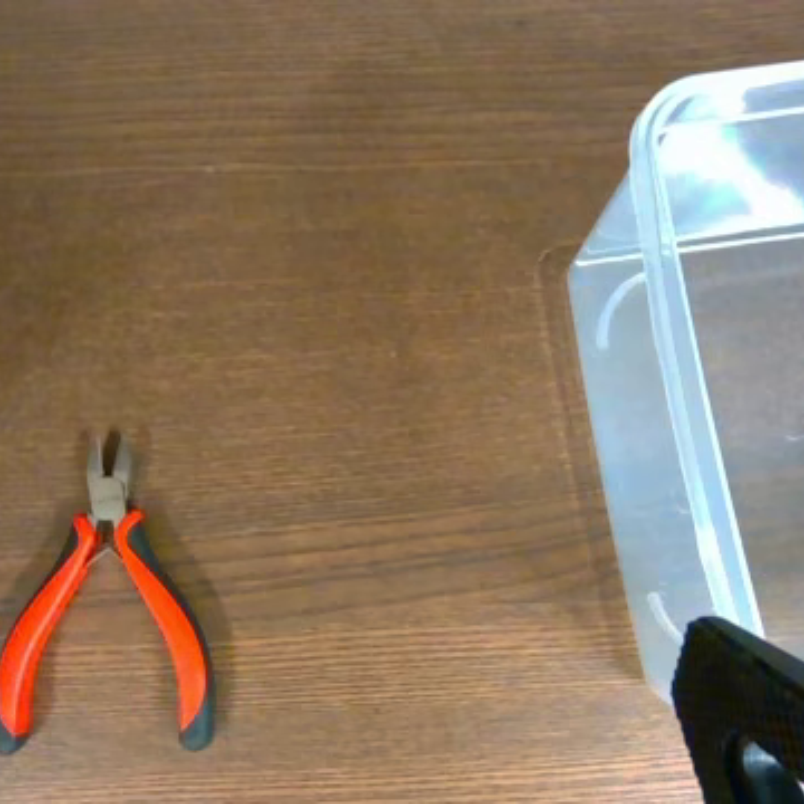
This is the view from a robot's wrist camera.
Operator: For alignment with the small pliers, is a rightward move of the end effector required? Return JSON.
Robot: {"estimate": false}
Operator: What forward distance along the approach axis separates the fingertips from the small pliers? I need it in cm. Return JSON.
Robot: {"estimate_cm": 14.3}
